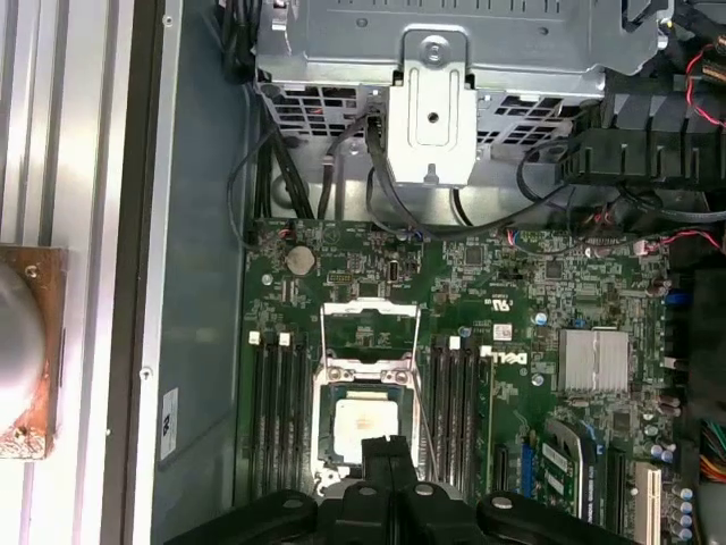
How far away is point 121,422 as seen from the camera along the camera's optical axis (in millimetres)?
168

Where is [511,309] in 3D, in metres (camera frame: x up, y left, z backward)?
(-0.023, -0.107, -0.320)

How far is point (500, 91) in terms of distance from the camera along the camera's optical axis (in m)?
0.247

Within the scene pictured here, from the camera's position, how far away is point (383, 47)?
0.245m

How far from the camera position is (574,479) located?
24.9 centimetres

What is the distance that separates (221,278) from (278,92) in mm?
115

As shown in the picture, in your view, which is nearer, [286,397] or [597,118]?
[597,118]

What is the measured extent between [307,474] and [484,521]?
238 millimetres

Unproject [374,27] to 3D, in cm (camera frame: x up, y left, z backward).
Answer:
(13.7, -0.8, -24.5)

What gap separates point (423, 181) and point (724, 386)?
0.736ft

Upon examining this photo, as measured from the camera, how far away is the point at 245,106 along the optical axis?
1.028 feet

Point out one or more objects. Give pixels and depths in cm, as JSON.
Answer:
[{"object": "green motherboard", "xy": [545, 308], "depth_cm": 32.0}, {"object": "socket", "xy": [320, 422], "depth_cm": 31.4}, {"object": "cpu", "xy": [363, 418], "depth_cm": 30.8}, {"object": "grey metal drive cage", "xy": [431, 102], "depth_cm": 24.3}]

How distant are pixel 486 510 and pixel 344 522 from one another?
1.29 inches

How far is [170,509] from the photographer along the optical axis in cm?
21.2

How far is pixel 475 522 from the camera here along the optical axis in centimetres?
9.3

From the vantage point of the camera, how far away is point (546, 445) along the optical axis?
0.285m

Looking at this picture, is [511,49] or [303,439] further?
[303,439]

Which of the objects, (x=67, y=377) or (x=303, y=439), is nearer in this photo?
(x=303, y=439)
